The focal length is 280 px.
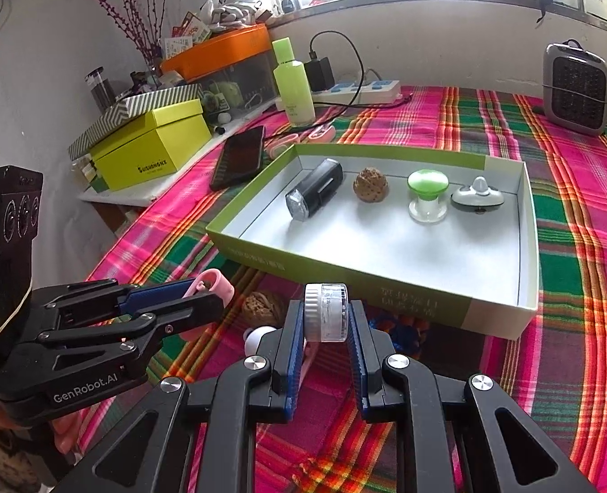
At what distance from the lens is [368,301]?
0.550 feet

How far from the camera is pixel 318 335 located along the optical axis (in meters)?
0.116

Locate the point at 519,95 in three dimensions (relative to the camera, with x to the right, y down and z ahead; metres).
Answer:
(0.407, -0.288, 0.345)

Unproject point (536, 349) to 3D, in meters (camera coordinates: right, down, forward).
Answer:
(0.136, 0.063, 0.111)

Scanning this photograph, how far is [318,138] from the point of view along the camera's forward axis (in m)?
0.339

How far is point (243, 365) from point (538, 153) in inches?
13.82

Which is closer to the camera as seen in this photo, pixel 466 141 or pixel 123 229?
pixel 466 141

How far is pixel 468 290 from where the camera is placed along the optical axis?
0.505 feet

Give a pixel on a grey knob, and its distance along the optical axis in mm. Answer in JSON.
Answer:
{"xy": [477, 198], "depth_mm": 178}

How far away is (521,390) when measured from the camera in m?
0.101

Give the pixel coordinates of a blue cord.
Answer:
(402, 334)

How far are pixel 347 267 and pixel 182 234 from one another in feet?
0.748

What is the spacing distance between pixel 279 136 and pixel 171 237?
0.238 m

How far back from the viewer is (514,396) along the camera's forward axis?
10.0cm

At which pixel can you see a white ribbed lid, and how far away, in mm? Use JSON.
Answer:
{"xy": [325, 313], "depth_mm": 113}

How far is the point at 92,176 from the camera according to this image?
0.712 m

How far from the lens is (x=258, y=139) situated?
15.95 inches

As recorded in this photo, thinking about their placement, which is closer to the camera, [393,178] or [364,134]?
[393,178]

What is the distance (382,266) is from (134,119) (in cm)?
50.0

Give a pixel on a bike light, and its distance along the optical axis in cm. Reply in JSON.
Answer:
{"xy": [315, 194], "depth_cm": 24.1}

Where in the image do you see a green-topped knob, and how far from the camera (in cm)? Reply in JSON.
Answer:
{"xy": [427, 197], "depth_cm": 19.6}

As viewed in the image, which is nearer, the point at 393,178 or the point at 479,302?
the point at 479,302
